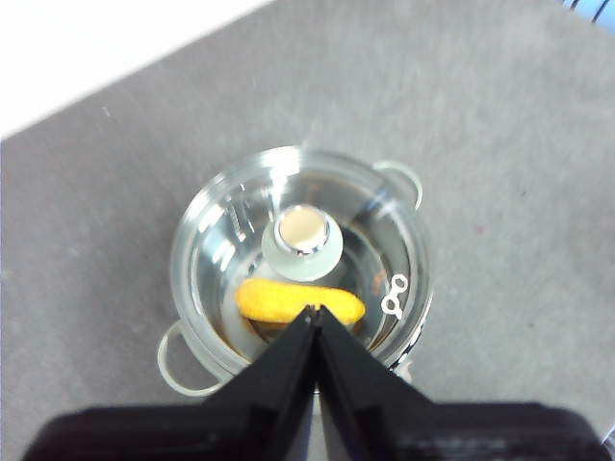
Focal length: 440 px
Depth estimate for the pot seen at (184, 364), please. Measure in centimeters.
It's about 49.7 cm away.
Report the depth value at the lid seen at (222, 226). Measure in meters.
I'd estimate 0.442 m.
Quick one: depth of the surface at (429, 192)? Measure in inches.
Roughly 23.8 in from the viewpoint.
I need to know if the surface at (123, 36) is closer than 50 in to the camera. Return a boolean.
true
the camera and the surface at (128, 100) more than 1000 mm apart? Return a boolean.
false
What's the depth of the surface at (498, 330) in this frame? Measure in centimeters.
Somewhere near 51.9 cm.
